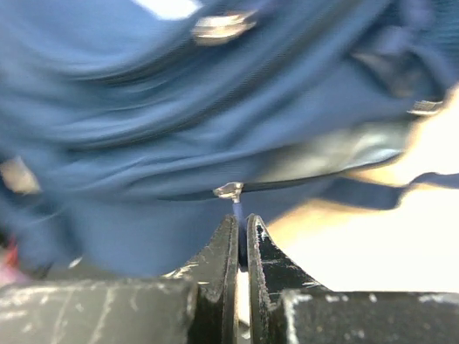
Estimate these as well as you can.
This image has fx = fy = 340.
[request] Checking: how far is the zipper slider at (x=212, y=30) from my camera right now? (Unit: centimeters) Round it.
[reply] 14 centimeters
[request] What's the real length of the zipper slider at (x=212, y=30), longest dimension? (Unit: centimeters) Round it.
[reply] 3 centimeters
